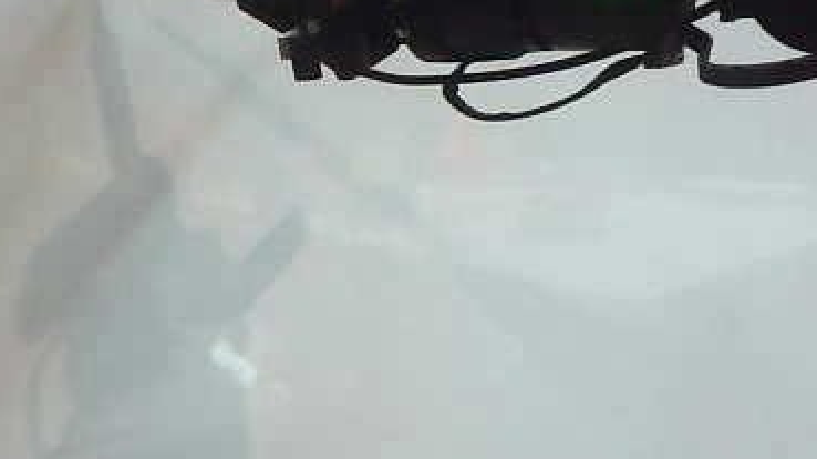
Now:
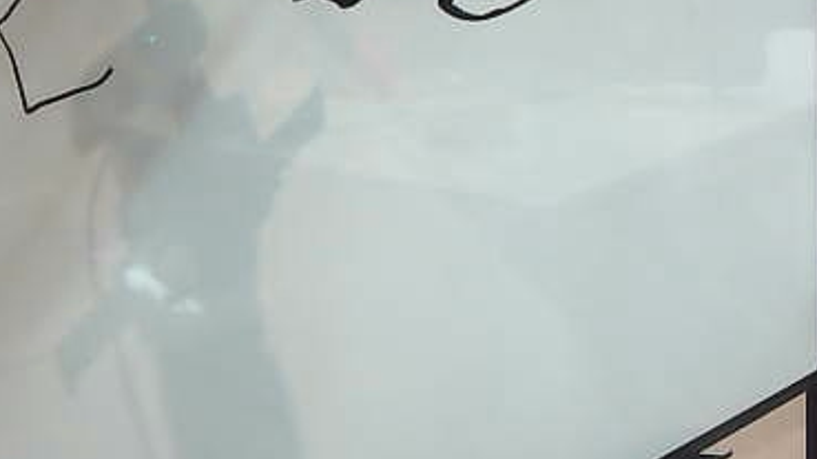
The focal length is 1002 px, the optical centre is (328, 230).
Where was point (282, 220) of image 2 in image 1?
[372, 311]
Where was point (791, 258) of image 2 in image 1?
out of view
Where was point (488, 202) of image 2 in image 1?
[579, 300]
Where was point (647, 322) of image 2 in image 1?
[744, 429]
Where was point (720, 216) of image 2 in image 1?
out of view
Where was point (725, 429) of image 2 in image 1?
out of view
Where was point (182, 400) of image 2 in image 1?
out of view
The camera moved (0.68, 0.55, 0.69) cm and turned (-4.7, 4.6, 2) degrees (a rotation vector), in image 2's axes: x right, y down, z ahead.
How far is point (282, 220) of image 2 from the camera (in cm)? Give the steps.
Same point in image 1: (372, 311)
Lens distortion: small
With the camera's turn undone = (372, 311) rotated by (4.7, -4.6, -2) degrees = (293, 228)
Disparity in x = 293 - 282 = 11 px
Pixels from centre = 293 - 328 = -35 px
Depth = (focal length · move right - pixels from centre · move ahead) / disparity = (1002 · 0.68 - (-35) · 0.69) / 11 = (681.36 - (-24.15)) / 11 = 705.51 / 11 = 64.1 cm
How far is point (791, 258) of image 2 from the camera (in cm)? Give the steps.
Same point in image 1: out of view, so can't triangulate
Depth ≈ 96.0 cm
